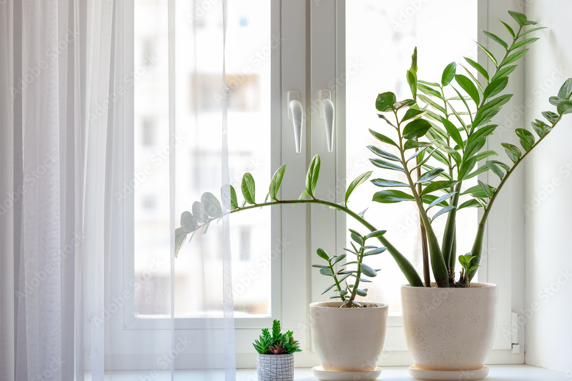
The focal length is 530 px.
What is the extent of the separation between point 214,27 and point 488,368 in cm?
95

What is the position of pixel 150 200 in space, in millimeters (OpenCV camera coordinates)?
(-268, 21, 1055)

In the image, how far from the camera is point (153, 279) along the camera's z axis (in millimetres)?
1047

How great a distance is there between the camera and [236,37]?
4.29 feet

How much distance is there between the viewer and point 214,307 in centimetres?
105

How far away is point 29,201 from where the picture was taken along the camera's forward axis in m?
1.04

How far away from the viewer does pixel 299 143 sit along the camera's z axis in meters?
1.30

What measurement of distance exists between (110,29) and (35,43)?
0.15 m

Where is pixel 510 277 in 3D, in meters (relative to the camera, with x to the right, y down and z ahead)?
(0.58, 0.22, 1.37)

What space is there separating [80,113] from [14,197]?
0.21m

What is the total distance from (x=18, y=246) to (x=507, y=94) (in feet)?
3.97

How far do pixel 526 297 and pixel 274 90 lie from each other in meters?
0.84

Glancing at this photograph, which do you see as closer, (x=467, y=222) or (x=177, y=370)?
(x=177, y=370)

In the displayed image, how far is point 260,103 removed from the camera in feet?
4.35

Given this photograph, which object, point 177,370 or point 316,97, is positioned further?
point 316,97

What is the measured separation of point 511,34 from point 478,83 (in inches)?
6.9

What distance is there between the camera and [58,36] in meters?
1.07

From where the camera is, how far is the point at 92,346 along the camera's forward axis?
3.33 ft

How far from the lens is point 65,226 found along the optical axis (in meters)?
1.05

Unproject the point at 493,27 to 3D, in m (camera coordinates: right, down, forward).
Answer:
(0.54, -0.43, 1.40)

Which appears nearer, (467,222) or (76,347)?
(76,347)
